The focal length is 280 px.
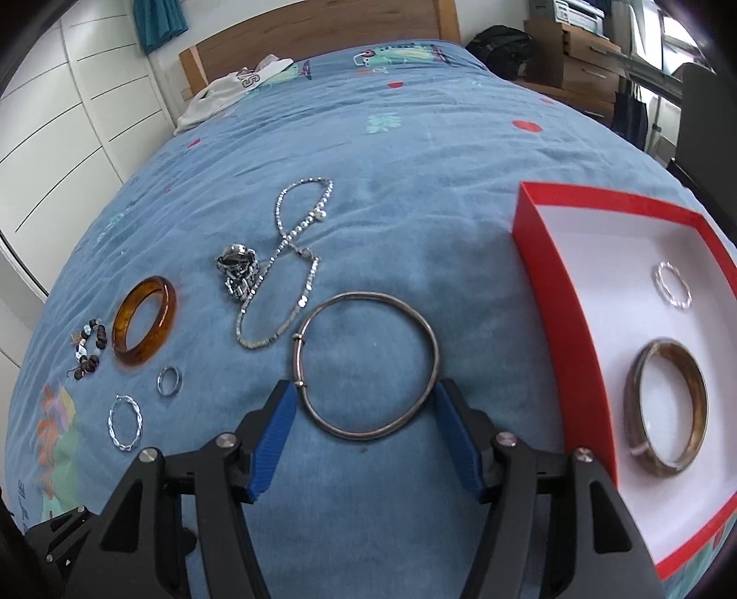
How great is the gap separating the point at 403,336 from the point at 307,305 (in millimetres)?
54

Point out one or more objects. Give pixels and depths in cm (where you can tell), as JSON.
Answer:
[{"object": "thin round metal bangle", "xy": [369, 364]}, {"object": "red box", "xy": [549, 295], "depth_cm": 11.0}]

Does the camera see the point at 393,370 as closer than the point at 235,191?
Yes

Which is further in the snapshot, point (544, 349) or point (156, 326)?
point (156, 326)

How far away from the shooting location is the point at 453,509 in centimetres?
8.2

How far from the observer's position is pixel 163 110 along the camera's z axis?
3.646ft

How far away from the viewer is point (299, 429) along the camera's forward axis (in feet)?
0.370

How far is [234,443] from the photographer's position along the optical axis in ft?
0.238

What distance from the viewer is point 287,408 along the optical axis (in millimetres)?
106

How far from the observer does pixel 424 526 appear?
8.0 cm

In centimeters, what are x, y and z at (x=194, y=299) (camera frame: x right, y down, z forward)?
(-12.0, -0.8, 17.5)

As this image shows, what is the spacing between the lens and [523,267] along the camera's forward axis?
0.450 feet

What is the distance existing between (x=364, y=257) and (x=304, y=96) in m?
0.695

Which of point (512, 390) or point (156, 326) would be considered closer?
point (512, 390)

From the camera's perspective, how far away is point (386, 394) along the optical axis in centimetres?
11.4

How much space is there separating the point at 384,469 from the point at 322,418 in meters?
0.034

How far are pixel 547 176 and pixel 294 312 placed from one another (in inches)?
9.41

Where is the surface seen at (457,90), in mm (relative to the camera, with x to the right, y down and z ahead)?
(190, -447, 420)
